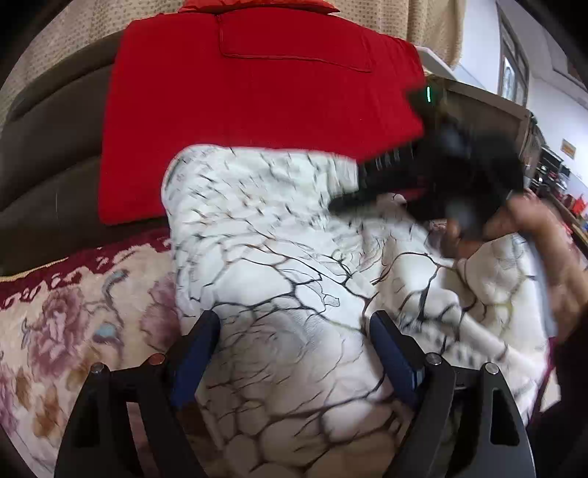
Would you say point <271, 375> or point <371, 213> is farther from the camera?
Point <371, 213>, I'd say.
Point <272, 320>: less than 10 in from camera? (yes/no)
yes
Next: point <247, 101> or point <351, 301>, which is closer to the camera?
Going with point <351, 301>.
